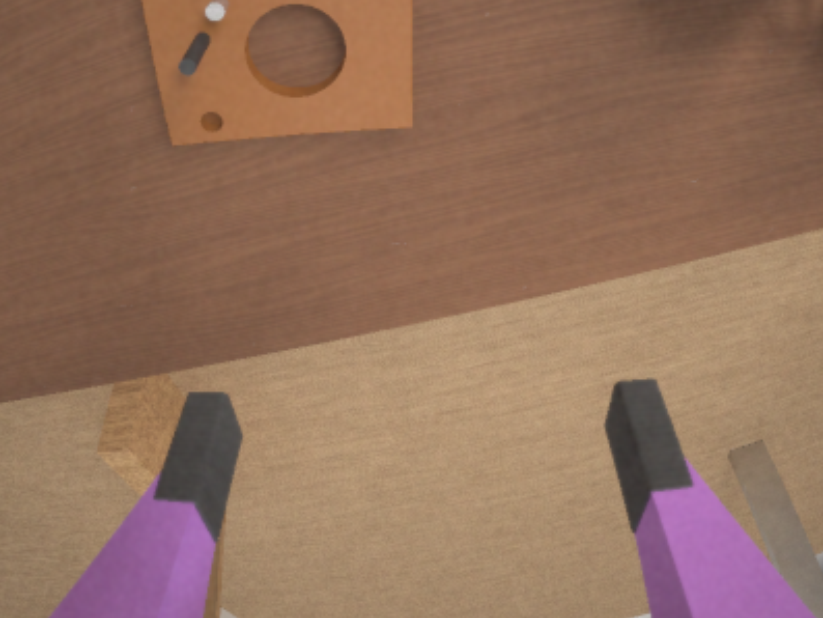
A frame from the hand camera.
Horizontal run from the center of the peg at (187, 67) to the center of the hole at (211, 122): 4.4cm
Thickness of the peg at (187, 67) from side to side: 0.8cm
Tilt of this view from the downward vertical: 45°
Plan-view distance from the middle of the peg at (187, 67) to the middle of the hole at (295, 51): 4.4cm
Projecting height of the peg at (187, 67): 3.3cm
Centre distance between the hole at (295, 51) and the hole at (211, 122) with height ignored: 5.7cm
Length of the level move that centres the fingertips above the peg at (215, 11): 7.4cm
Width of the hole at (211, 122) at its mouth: 1.2cm
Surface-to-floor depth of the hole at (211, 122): 0.8cm
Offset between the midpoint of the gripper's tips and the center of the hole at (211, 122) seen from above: 9.0cm
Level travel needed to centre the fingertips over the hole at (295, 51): 3.7cm
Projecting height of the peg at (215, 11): 1.1cm
